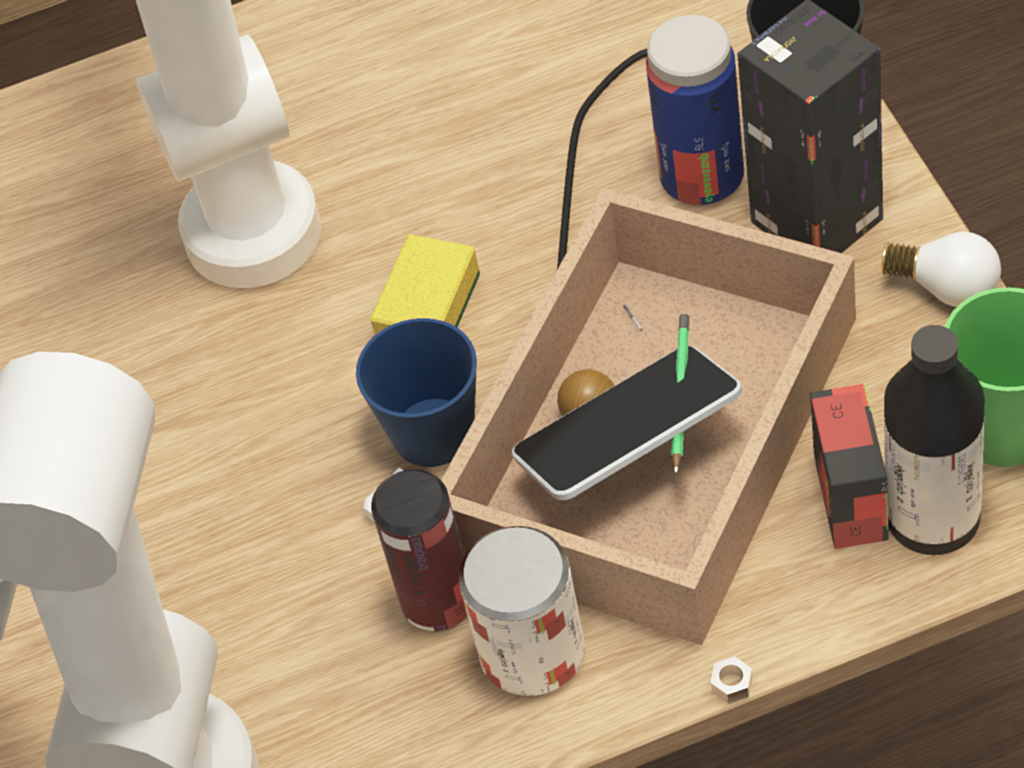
Depth of the sponge at column 427, row 283 from the viewer?
[1] 199 centimetres
[2] 342 centimetres
[1] 199 centimetres
i need the depth for the jar at column 695, row 109
[1] 107 centimetres
[2] 195 centimetres
[3] 59 centimetres
[2] 195 centimetres
How far does the surface at column 809, row 480 lie from the point of view of this shot?
[1] 128 centimetres
[2] 189 centimetres
[2] 189 centimetres
From this vantage point, how far off is the nut at column 730, row 669?
[1] 359 centimetres
[2] 1434 centimetres
[3] 718 centimetres
[4] 180 centimetres
[4] 180 centimetres
depth of the surface at column 102, row 334
[1] 54 centimetres
[2] 205 centimetres
[3] 105 centimetres
[2] 205 centimetres
From the camera, how far is the cup at column 421, row 383?
[1] 279 centimetres
[2] 196 centimetres
[2] 196 centimetres
Find the distance between the surface at column 1000, row 458 and the camera.
[1] 330 centimetres
[2] 186 centimetres
[2] 186 centimetres
